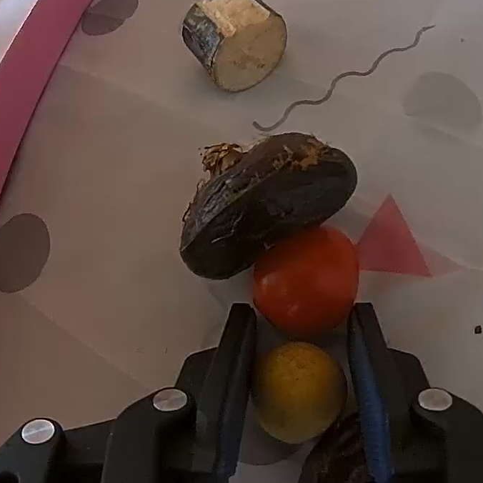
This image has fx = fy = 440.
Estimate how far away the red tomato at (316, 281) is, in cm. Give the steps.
Actual size ≈ 2.8 cm
Edge pixels: (253, 281), (358, 281)
Size in the image = 358 - 253 = 105 px
Distance = focal length * actual size / size in the image = 440 * 2.8 / 105 = 11.7 cm
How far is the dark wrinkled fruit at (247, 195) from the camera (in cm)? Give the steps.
Actual size ≈ 4.5 cm
Edge pixels: (180, 236), (329, 146)
Size in the image = sqrt((329 - 180)^2 + (236 - 146)^2) = 174 px
Distance = focal length * actual size / size in the image = 440 * 4.5 / 174 = 11.4 cm
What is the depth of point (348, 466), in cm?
9.3
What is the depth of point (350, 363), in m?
0.110
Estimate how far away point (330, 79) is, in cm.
16.4
